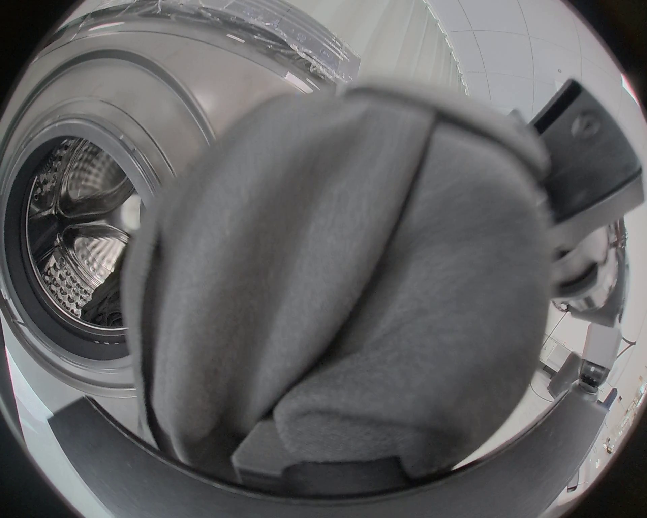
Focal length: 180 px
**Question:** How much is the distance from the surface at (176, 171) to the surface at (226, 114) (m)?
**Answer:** 0.072 meters.

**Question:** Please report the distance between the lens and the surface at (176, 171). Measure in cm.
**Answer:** 12.5 centimeters.

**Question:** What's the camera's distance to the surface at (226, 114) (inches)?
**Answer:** 4.8 inches.

